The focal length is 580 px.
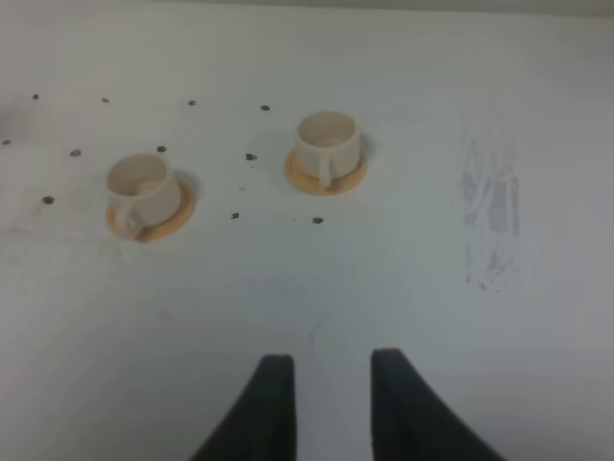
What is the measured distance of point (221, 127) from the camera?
429 mm

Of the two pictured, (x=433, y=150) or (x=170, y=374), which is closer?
(x=170, y=374)

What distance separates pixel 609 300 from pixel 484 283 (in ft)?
0.217

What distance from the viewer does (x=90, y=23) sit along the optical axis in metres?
0.532

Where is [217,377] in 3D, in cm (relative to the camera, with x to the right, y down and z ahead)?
(-4.4, 7.3, 29.4)

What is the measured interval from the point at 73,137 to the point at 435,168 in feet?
0.855

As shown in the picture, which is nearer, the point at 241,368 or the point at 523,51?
the point at 241,368

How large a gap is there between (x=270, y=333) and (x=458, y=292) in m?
0.106

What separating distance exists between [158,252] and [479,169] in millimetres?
212

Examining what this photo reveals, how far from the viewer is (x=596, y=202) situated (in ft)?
1.190

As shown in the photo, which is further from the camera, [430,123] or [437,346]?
[430,123]

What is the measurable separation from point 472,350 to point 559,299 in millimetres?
61

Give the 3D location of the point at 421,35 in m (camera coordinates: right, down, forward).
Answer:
(0.098, -0.167, 0.490)

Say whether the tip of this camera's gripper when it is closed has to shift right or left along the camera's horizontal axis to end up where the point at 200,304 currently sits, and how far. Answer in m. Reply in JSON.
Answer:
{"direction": "left", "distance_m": 0.063}

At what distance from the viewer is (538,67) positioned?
453 millimetres

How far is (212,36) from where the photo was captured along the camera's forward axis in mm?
510

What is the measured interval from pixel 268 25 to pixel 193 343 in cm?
32.4

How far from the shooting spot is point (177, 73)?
477mm

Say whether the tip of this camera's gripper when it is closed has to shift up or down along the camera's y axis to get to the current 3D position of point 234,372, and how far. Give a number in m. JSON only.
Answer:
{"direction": "down", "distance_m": 0.039}

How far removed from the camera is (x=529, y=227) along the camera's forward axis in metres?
0.350

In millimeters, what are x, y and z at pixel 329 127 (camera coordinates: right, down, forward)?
(16, -70, 380)

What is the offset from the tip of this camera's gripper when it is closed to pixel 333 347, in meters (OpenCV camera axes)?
(0.010, 0.028, 0.182)

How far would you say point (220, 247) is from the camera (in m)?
0.348

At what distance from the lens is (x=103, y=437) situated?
4.13 inches

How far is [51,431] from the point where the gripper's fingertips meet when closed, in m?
0.053
